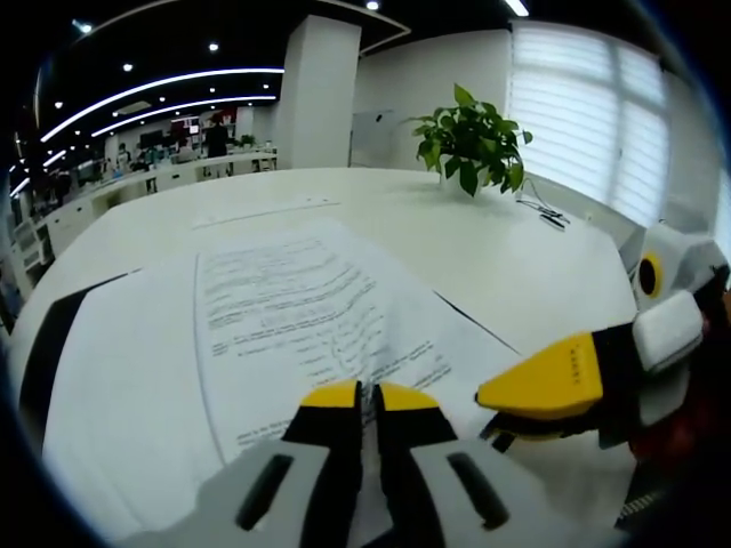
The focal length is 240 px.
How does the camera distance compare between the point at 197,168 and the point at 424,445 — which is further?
the point at 197,168

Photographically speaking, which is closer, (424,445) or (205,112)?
(424,445)

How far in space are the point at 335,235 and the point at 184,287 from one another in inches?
7.13

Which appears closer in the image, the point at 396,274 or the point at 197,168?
the point at 396,274

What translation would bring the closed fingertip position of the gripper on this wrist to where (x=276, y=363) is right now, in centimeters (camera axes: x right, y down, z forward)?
(-5.6, -0.7, 0.8)

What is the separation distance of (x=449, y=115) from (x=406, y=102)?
8.443ft

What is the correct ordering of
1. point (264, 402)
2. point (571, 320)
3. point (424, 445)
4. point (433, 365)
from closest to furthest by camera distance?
point (424, 445) < point (264, 402) < point (433, 365) < point (571, 320)

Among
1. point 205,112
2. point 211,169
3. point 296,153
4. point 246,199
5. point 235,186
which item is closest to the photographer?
point 246,199

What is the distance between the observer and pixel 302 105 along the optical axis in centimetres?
207.3

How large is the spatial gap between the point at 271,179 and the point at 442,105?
2.464m

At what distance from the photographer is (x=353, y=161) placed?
11.234ft

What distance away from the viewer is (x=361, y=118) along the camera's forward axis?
300.6 cm

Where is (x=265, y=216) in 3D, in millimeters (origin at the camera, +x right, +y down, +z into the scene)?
(-171, -96, 368)

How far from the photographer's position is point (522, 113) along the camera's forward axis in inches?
59.76

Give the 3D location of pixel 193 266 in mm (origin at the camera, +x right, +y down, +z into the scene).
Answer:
(-180, -7, 200)

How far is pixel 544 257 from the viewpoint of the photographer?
1.120 feet

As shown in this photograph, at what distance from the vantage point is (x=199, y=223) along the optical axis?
33.1 centimetres

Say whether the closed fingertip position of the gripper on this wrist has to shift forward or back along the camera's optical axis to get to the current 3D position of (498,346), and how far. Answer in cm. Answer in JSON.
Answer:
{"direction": "forward", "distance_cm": 3.1}

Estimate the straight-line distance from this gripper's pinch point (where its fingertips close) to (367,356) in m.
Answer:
0.023

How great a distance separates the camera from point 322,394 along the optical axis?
95 mm

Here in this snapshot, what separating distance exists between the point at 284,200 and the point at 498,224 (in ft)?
1.529

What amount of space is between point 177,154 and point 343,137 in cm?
264.3

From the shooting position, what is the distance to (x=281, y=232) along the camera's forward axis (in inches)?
11.14

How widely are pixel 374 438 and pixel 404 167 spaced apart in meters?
3.064

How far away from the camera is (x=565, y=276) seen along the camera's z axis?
286mm

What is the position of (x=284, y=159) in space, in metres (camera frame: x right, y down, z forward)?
(-0.980, -1.348, 2.482)

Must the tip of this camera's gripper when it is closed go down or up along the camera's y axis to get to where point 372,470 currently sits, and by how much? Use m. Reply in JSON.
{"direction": "down", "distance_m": 0.026}
